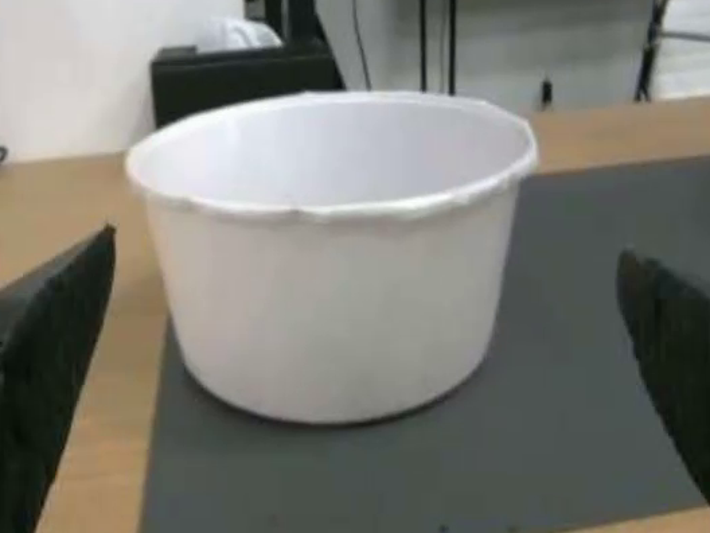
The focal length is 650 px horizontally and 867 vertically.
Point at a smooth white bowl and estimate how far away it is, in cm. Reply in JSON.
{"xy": [334, 228], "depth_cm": 27.1}
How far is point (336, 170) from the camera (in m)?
0.467
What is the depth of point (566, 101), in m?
3.196
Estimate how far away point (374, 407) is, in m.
0.315
